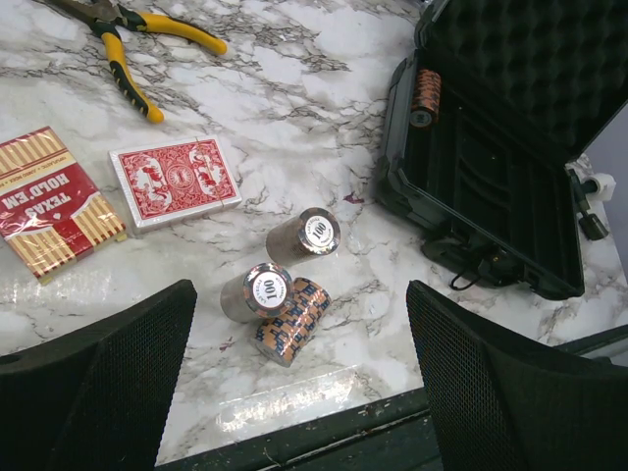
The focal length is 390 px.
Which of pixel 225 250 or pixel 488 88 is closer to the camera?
pixel 225 250

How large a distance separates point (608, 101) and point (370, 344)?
1.701 ft

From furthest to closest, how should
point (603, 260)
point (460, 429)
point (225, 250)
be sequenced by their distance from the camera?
1. point (603, 260)
2. point (225, 250)
3. point (460, 429)

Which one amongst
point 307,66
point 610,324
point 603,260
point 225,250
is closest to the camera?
point 225,250

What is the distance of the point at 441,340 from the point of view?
11.1 cm

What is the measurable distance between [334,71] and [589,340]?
0.550 m

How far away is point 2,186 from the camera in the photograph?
0.252 m

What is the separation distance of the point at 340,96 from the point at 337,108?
0.058ft

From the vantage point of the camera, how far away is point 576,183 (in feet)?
2.116

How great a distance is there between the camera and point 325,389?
1.158 ft

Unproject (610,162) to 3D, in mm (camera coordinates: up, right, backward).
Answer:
(150, 564, -730)

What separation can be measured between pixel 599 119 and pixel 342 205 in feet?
1.469

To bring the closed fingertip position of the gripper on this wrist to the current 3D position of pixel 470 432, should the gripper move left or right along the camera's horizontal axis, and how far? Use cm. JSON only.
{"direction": "right", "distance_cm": 4.3}

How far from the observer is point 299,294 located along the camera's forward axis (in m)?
0.324

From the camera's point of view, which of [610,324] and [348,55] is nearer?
[348,55]

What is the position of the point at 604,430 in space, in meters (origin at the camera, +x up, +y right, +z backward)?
(-0.027, 0.040, -0.054)

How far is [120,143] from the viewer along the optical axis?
316mm

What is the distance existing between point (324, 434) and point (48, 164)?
0.311 meters

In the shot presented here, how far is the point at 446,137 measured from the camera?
0.499m

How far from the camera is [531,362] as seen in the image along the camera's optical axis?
0.238 ft

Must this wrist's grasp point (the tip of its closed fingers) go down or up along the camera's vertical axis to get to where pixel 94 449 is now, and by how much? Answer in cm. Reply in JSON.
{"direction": "down", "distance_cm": 2.7}

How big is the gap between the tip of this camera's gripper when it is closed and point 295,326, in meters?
0.169

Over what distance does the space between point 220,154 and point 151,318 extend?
9.85 inches

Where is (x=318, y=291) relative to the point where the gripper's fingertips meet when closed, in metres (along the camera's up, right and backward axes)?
(-0.025, 0.008, -0.178)

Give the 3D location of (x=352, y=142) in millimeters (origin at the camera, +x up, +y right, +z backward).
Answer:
(112, 41, -443)

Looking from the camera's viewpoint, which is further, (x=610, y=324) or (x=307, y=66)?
(x=610, y=324)

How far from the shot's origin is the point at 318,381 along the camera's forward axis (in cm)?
35.1
